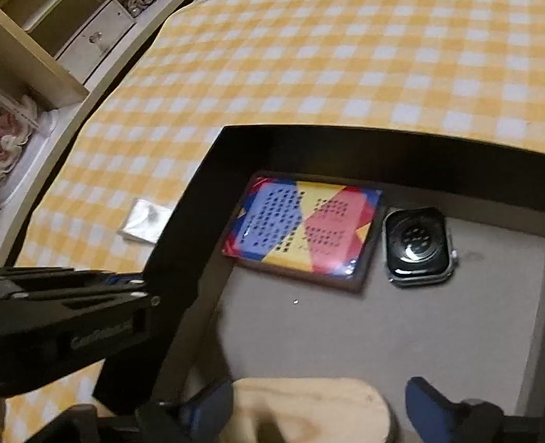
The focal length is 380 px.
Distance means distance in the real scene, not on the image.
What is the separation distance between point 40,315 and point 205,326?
143mm

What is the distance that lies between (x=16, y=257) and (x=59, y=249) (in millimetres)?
186

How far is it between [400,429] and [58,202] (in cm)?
40.6

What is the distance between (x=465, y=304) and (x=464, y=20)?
0.283 meters

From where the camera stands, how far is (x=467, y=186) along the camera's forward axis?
0.612 ft

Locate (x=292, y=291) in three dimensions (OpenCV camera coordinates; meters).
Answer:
(0.012, 0.042, 0.231)

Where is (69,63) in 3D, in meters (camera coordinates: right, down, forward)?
(-0.338, -0.271, 0.536)

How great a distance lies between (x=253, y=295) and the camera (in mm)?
239

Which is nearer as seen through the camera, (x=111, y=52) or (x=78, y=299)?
(x=78, y=299)

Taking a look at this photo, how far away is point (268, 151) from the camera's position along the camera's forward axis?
24.2cm

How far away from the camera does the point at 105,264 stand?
0.317 metres

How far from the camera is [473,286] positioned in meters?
0.187

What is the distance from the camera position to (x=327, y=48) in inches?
13.91

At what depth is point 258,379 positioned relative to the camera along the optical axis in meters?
0.186

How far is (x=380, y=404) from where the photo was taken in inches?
6.00

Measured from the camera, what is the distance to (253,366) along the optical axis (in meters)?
0.214

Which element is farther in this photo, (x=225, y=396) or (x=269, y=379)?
(x=269, y=379)

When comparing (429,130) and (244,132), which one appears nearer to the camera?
(244,132)

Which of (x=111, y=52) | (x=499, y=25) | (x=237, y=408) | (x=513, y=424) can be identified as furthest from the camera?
(x=111, y=52)

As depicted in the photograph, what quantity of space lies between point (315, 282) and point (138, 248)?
0.159 meters

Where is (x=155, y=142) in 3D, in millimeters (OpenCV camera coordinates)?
(-119, -83, 374)

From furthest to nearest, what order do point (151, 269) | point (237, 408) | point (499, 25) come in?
1. point (499, 25)
2. point (151, 269)
3. point (237, 408)

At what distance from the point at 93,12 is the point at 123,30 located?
0.234ft
